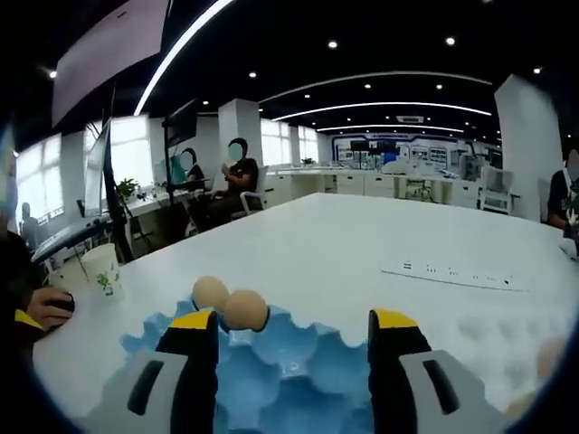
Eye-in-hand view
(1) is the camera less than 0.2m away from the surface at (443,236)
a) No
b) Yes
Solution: a
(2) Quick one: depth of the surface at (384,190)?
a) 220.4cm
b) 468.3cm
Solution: a
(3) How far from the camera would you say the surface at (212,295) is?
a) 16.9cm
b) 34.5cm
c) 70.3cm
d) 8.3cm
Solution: a
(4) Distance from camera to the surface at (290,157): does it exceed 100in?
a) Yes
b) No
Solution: a
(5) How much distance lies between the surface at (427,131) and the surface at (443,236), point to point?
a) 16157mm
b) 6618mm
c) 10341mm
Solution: b
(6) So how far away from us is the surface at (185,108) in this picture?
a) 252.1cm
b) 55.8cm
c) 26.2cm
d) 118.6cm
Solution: d
